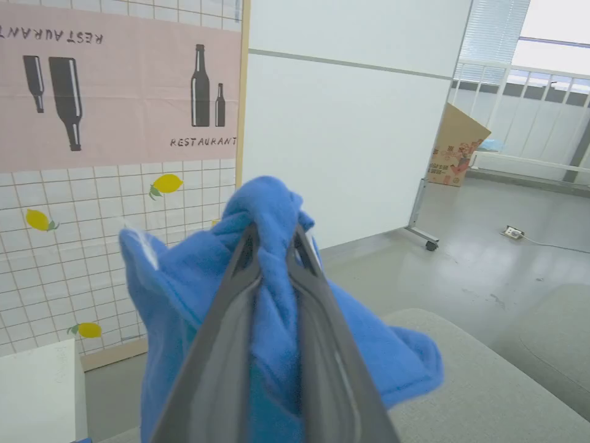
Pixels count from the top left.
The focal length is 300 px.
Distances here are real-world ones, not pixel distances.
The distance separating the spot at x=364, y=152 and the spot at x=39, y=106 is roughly 1.066 meters.
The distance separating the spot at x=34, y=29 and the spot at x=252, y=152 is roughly 0.608 meters.
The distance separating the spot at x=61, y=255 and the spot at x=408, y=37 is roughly 1.207 meters.
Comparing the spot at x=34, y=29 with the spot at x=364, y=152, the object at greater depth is the spot at x=364, y=152.
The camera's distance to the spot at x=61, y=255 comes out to 0.628 meters.
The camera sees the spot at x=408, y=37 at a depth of 1.001 meters.
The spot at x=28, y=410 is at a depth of 0.543 meters.
